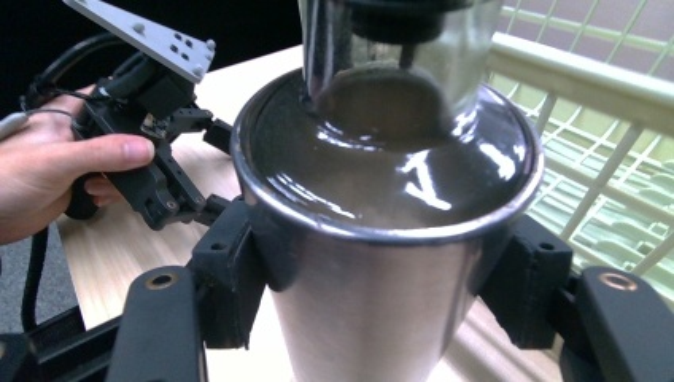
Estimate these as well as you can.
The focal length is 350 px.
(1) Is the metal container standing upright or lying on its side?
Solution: Standing upright
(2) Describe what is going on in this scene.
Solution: Black gripper fingers are on either side of a shiny metal container with a clear piece on top, above a light wooden surface. On the left, a person's hand is holding a black mechanical device with a pale perforated plate. On the right is a pale wire rack or basket.
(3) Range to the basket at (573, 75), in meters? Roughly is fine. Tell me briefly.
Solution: Close to 0.12m.
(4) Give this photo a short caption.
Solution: Gripper around a shiny metal container
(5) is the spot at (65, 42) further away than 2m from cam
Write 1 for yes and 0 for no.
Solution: 0
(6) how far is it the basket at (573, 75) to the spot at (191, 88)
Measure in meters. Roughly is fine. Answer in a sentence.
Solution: It comes to 0.20m.
